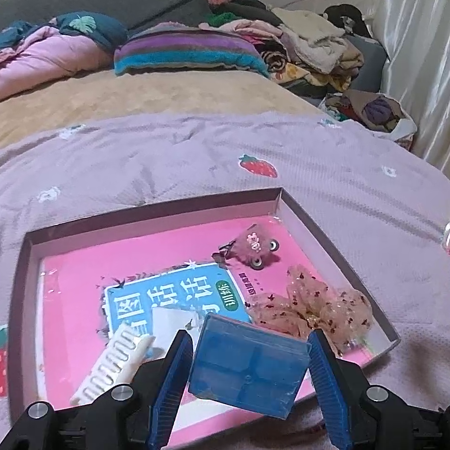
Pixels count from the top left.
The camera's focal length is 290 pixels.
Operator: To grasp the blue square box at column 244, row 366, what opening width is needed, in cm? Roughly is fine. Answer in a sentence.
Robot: The breadth of the blue square box at column 244, row 366 is about 4 cm.
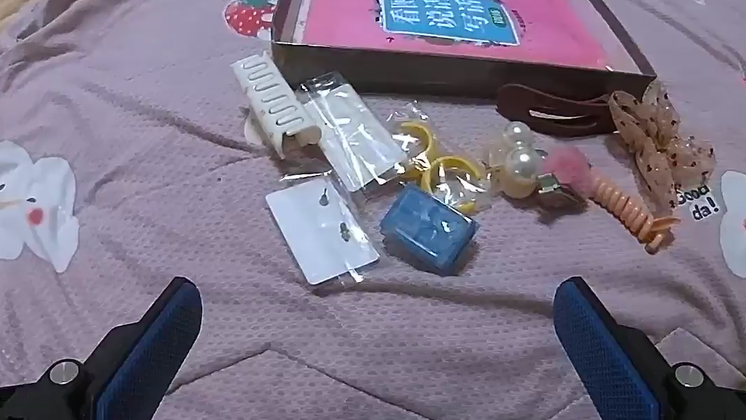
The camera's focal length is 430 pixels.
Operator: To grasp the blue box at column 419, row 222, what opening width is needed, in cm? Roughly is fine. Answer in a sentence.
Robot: The breadth of the blue box at column 419, row 222 is about 4 cm.
